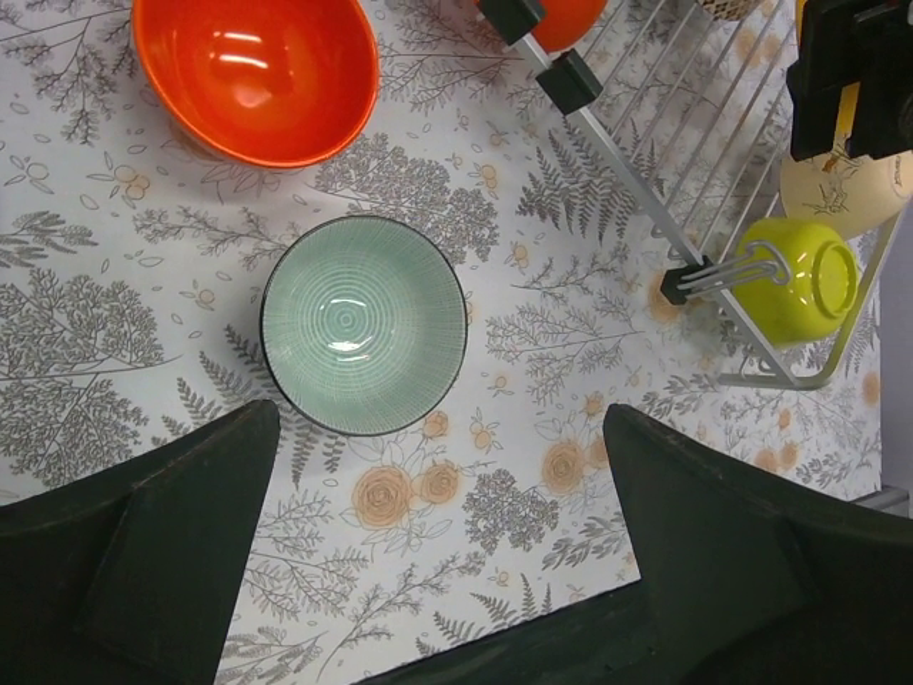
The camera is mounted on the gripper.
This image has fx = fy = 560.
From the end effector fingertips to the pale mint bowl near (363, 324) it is 188 mm.
